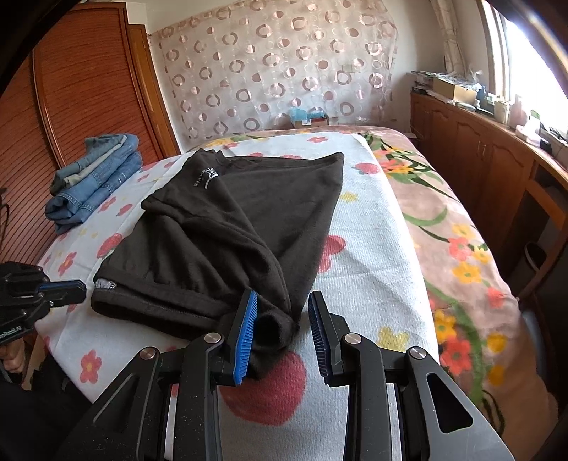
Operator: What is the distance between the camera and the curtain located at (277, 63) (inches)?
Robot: 64.0 inches
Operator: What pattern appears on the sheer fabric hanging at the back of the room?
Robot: Rings or circles
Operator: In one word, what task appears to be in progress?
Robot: Folding
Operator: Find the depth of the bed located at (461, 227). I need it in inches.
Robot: 21.7 inches
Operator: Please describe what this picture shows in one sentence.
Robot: A robotic gripper is positioned over a dark garment spread on a bed, with a stack of folded denim nearby and wooden furniture on both sides of the room.
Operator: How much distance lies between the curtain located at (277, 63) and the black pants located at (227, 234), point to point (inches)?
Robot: 88.7 inches
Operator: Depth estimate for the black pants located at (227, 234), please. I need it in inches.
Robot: 7.0 inches
